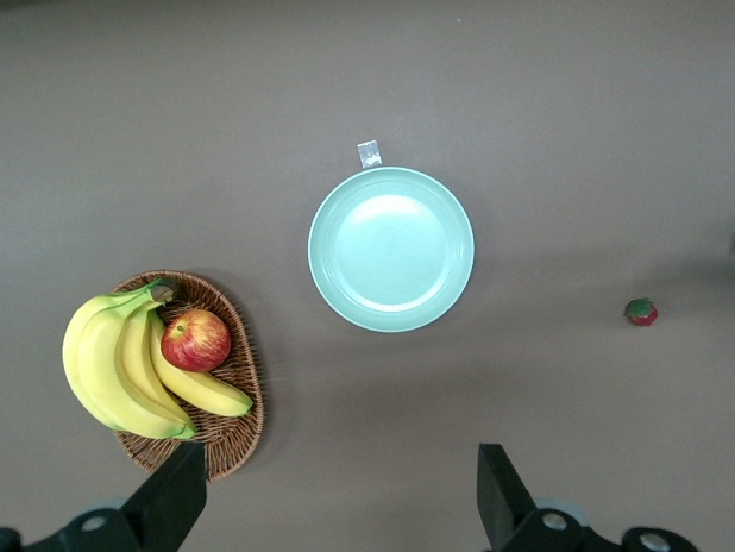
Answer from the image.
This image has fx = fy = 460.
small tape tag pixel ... column 369, row 155
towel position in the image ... towel not visible
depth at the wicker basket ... 23.8 in
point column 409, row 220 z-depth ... 22.2 in
